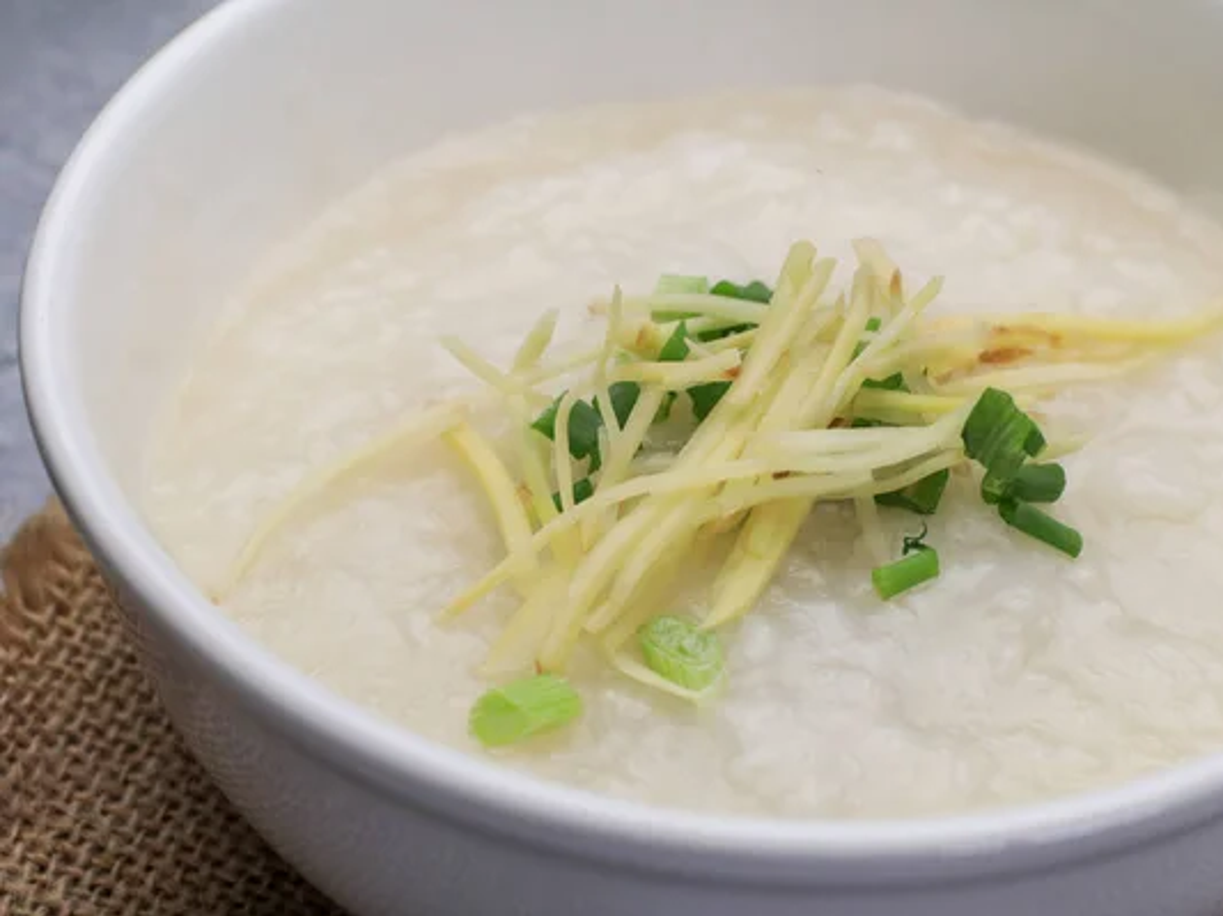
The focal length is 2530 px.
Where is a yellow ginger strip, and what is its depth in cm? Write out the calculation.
Position in the image: (691, 455)
Opposite edges: (549, 666), (824, 262)
Apparent size = sqrt((824 - 549)**2 + (666 - 262)**2) = 489 px
Actual size ~ 4.8 cm
Depth = focal length * actual size / apparent size = 2530 * 4.8 / 489 = 24.8 cm
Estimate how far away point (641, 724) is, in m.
0.25
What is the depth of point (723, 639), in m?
0.25
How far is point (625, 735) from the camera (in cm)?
24.5
